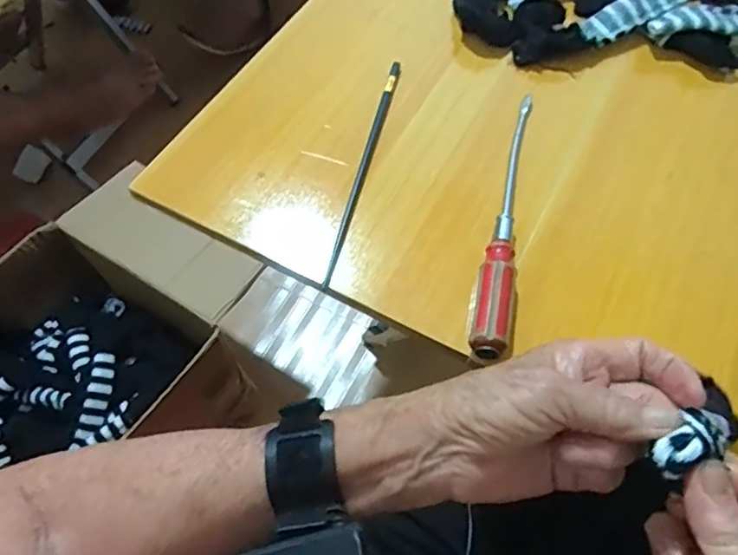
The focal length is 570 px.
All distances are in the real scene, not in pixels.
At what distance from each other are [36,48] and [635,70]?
1.270 m

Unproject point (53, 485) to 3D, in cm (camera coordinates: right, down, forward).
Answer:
(-15.4, 10.1, 27.7)

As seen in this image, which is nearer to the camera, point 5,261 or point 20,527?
point 20,527

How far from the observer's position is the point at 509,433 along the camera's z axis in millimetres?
260

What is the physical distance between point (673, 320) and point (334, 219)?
24.8cm

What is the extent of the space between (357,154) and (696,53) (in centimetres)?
33.0

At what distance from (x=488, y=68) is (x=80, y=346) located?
0.553 metres

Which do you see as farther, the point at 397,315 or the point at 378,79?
the point at 378,79

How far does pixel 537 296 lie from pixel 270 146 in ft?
0.804

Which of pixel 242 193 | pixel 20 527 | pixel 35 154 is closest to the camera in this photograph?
pixel 20 527

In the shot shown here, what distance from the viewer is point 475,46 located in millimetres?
539

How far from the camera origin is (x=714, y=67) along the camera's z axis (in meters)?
0.515

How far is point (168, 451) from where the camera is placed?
0.949 feet

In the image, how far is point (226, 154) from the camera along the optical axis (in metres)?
0.467

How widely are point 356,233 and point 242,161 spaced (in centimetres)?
11.7

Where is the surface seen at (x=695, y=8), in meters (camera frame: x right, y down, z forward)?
(0.297, -0.245, 0.519)

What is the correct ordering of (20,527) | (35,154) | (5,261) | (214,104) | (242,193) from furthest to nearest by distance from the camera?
(35,154), (5,261), (214,104), (242,193), (20,527)

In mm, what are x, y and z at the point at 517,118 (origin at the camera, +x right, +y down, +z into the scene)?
(126, -135, 484)

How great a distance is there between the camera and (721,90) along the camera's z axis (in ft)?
1.662

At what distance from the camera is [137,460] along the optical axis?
0.930 ft

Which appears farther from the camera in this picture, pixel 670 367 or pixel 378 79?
pixel 378 79

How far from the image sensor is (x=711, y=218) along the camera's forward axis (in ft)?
1.392

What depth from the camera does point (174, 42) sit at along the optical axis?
119.0cm
